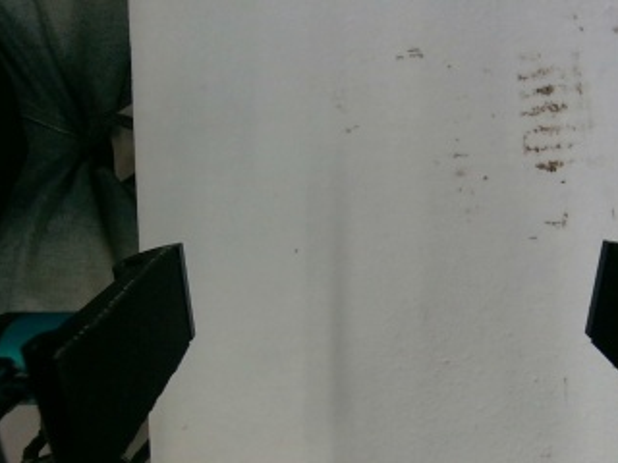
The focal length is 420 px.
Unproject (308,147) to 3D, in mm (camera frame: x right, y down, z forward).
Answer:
(0, -48, 240)

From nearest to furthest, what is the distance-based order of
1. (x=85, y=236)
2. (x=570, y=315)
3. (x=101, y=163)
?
(x=570, y=315) < (x=85, y=236) < (x=101, y=163)

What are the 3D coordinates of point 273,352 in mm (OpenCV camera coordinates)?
(-19, 67, 236)

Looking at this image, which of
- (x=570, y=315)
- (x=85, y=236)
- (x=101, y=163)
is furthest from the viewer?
(x=101, y=163)

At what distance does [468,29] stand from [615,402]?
234mm

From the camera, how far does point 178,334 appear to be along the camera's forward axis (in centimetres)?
9.7

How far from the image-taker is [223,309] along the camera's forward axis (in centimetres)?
23.8

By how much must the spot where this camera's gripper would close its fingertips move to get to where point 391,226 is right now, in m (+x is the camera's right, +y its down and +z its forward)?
(0.029, -0.009, 0.125)

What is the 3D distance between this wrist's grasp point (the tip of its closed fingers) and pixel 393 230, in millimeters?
128

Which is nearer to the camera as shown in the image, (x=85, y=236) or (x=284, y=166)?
(x=284, y=166)

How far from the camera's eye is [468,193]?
0.235 m

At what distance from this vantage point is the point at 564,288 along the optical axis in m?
0.232

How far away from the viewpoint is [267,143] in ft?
0.791

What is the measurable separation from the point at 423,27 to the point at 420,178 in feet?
0.293

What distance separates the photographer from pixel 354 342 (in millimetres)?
234

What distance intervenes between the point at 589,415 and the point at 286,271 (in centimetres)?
19.4

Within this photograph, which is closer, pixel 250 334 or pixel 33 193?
pixel 250 334

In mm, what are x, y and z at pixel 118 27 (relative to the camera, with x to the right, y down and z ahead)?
(-160, -172, 366)

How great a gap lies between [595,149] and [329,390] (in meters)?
0.210

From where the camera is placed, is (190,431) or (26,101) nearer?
(190,431)

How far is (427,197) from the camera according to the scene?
0.236 metres

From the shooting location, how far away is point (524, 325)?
231 mm

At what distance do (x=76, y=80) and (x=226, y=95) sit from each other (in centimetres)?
21.3

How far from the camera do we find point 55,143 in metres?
0.368

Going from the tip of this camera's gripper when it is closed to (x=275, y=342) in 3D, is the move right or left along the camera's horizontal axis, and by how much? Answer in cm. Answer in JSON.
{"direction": "left", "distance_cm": 3.6}

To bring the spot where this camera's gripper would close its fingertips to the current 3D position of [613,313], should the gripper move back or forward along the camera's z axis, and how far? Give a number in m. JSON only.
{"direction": "back", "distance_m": 0.026}

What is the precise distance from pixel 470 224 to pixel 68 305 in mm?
284
